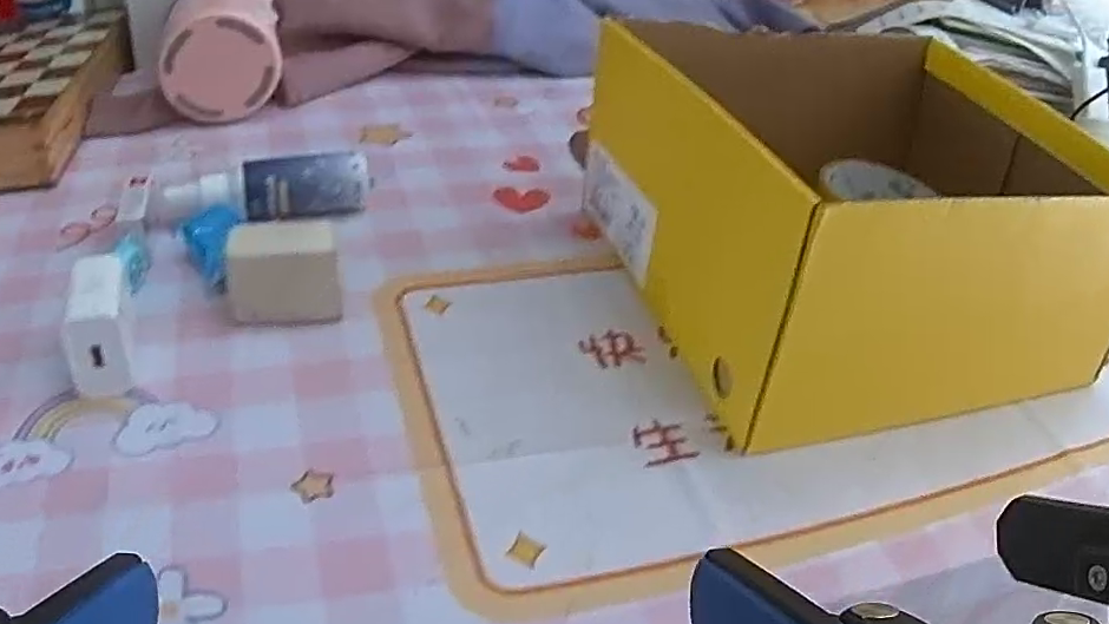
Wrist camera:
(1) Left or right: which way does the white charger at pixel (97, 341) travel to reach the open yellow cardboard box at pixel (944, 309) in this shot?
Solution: right
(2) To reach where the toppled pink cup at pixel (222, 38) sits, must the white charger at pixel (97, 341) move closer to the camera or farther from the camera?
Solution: farther
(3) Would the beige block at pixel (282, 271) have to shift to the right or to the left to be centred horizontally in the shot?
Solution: right
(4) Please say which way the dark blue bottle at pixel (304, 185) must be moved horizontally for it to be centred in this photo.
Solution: right
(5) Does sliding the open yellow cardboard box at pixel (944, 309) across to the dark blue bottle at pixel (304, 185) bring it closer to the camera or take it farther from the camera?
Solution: farther
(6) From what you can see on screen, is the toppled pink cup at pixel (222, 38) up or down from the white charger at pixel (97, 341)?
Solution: up
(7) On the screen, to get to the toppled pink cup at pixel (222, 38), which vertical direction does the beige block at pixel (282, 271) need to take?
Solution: up
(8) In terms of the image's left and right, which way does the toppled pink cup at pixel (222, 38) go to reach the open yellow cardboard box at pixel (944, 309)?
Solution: right
